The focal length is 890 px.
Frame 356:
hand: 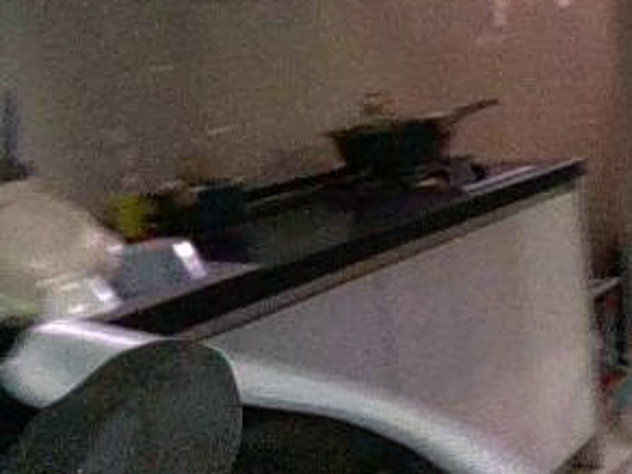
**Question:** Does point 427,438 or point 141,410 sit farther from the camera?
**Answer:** Point 427,438

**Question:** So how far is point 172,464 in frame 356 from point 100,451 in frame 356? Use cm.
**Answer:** ~1.2 centimetres

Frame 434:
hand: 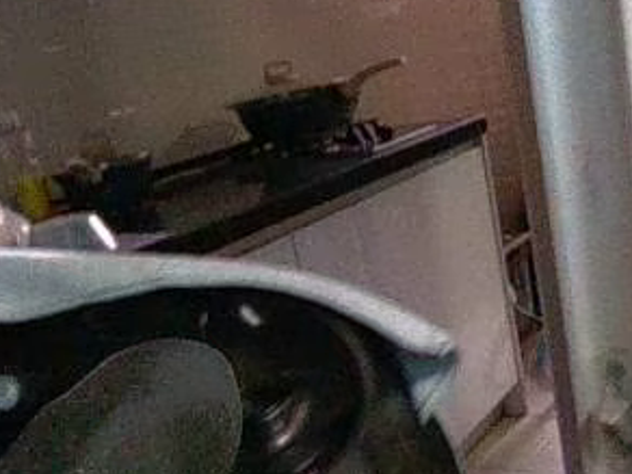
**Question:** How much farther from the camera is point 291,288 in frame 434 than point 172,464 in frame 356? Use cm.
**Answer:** 28.0 centimetres

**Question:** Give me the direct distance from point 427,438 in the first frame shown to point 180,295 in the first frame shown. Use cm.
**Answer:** ~75.9 centimetres

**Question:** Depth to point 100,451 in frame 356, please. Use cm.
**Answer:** ~7.5 centimetres

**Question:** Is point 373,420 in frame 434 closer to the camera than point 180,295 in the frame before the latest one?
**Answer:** Yes

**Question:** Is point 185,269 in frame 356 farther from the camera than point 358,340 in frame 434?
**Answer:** Yes

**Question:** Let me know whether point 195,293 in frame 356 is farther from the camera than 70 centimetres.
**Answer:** Yes

